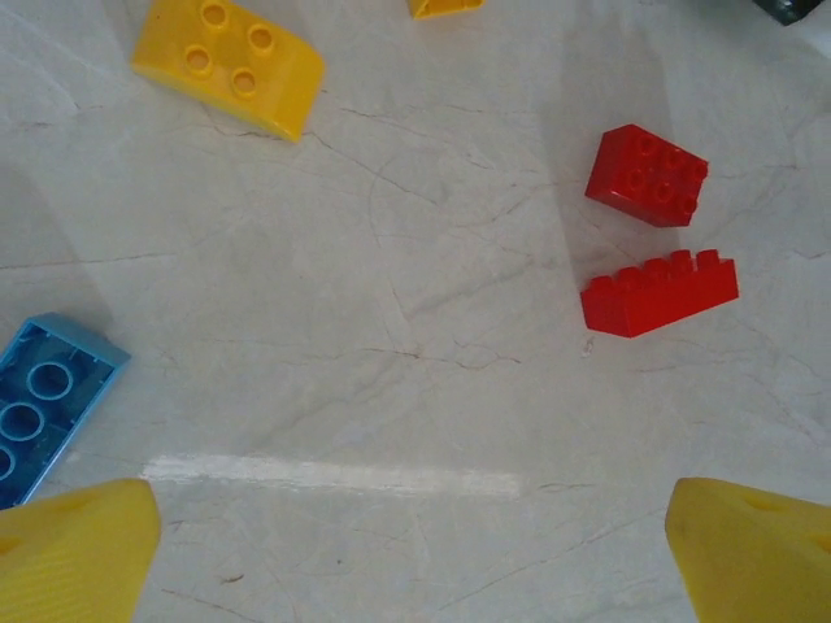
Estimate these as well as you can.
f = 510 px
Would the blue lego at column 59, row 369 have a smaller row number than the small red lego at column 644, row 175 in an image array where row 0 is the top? no
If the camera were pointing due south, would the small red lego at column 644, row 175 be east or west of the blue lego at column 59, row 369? west
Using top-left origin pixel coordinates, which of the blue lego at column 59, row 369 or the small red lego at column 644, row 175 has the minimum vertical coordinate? the small red lego
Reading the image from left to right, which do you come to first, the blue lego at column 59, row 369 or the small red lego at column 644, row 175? the blue lego
